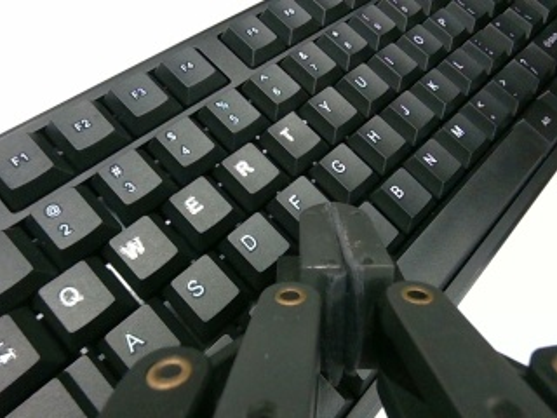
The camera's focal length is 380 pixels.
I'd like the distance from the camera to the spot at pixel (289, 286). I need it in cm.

The spot at pixel (289, 286) is at a depth of 7.2 cm.

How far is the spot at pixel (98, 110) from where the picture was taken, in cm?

The spot at pixel (98, 110) has a depth from the camera of 11.6 cm.

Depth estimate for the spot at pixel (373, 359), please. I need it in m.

The spot at pixel (373, 359) appears at a camera distance of 0.076 m.

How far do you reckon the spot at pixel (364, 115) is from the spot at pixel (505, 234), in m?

The actual distance between the spot at pixel (364, 115) and the spot at pixel (505, 234) is close to 0.064 m.

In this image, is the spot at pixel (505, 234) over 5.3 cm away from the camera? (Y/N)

Y.

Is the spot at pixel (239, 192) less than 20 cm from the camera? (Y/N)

Y.

